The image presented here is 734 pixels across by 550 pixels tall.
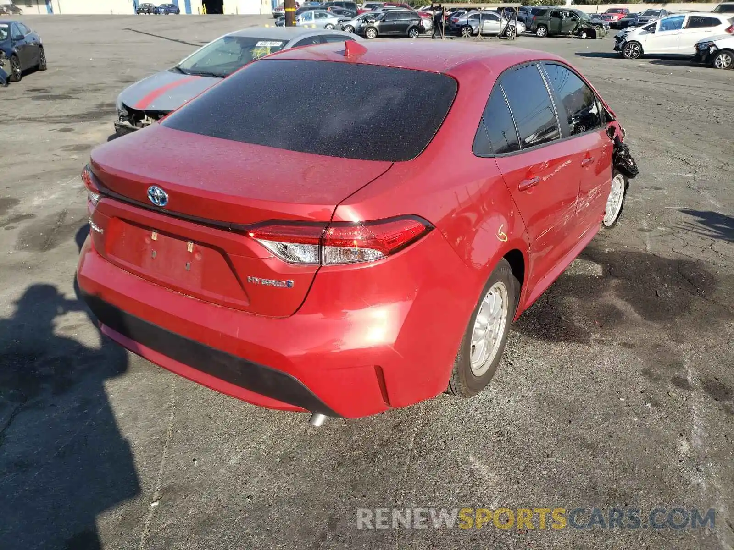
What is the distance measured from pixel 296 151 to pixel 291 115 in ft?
1.22

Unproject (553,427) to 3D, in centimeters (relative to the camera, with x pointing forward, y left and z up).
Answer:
(300, -96, -78)

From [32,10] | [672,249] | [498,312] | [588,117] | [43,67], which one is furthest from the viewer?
[32,10]

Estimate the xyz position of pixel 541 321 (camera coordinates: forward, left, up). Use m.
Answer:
(4.04, -1.20, -0.32)

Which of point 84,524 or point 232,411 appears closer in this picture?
point 84,524

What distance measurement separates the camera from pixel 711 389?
334 cm

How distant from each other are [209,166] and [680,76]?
1977 cm

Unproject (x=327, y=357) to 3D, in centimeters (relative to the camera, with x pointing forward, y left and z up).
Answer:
(224, 15, -32)

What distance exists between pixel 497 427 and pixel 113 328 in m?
1.96

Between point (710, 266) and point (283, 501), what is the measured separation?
4172mm

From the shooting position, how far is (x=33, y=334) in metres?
3.68

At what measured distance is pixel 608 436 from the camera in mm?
2941

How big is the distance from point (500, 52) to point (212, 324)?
2.27 metres

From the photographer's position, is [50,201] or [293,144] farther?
[50,201]

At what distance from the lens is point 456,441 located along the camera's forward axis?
114 inches

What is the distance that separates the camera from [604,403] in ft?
10.5

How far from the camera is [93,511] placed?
243 cm

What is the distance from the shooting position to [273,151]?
8.43 ft

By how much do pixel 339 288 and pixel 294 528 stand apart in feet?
3.35

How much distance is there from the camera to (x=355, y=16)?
3744 centimetres

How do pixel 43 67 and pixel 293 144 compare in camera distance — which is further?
pixel 43 67

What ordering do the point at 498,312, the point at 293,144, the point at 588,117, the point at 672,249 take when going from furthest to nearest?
the point at 672,249
the point at 588,117
the point at 498,312
the point at 293,144

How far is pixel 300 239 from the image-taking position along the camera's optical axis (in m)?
2.14
